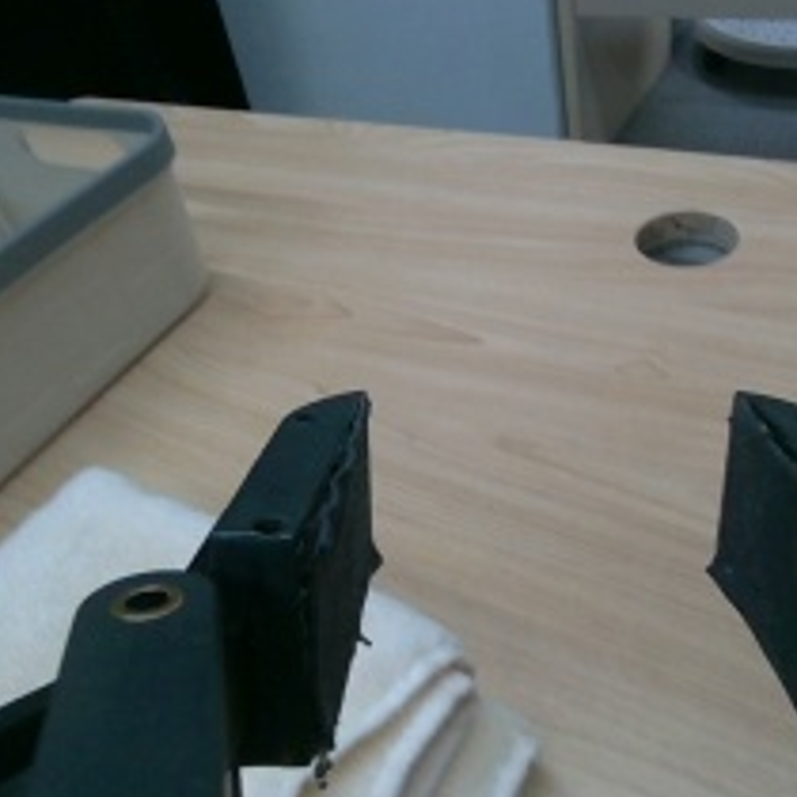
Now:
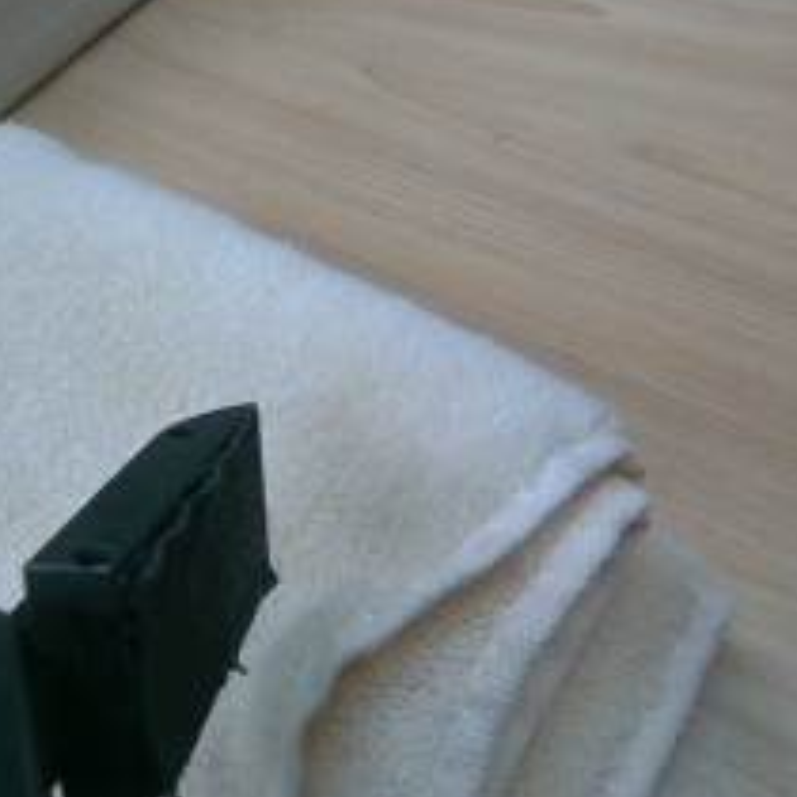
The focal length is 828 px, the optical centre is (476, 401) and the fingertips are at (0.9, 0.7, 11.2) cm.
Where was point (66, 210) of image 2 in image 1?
[139, 528]
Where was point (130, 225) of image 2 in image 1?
[177, 536]
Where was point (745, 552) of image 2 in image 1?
[561, 713]
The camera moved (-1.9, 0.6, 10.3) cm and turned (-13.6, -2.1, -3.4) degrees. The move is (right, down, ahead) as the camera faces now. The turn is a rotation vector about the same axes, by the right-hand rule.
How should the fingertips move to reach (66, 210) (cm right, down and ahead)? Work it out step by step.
Same point in image 1: (139, 528)
Lens distortion: small
Without the rotation = (139, 528) rotated by (13.6, 2.1, 3.4) degrees = (175, 311)
Disparity in x = 175 - 66 = 109 px
Pixels from centre = 175 - 476 = -301 px
Depth = (focal length · move right - pixels from centre · move ahead) / disparity = (828 · (-1.9) - (-301) · 10.3) / 109 = (-1573.2 - (-3100.3)) / 109 = 1527.1 / 109 = 14.0 cm
Right of the camera = (x - centre x) · depth / focal length = (66 - 476) · 14.0 / 828 = -6.9 cm
Down from the camera = (y - centre y) · depth / focal length = (210 - 401) · 14.0 / 828 = -3.2 cm
Offset = (right, down, depth) - fingertips = (-6.9, -3.2, 14.0) - (0.9, 0.7, 11.2) = (-7.8, -3.9, 2.8) cm
Would the fingertips close on that exact spot? no
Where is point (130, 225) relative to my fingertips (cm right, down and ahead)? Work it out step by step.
Same point in image 1: (177, 536)
Lens distortion: small
Without the rotation = (177, 536) rotated by (13.6, 2.1, 3.4) degrees = (212, 321)
Disparity in y = 321 - 225 = 96 px
Pixels from centre = 321 - 401 = -80 px
Depth = (focal length · move down - pixels from centre · move ahead) / disparity = (828 · 0.6 - (-80) · 10.3) / 96 = (496.8 - (-824)) / 96 = 1320.8 / 96 = 13.8 cm
Right of the camera = (x - centre x) · depth / focal length = (130 - 476) · 13.8 / 828 = -5.8 cm
Down from the camera = (y - centre y) · depth / focal length = (225 - 401) · 13.8 / 828 = -2.9 cm
Offset = (right, down, depth) - fingertips = (-5.8, -2.9, 13.8) - (0.9, 0.7, 11.2) = (-6.7, -3.6, 2.6) cm
Would the fingertips close on that exact spot? no
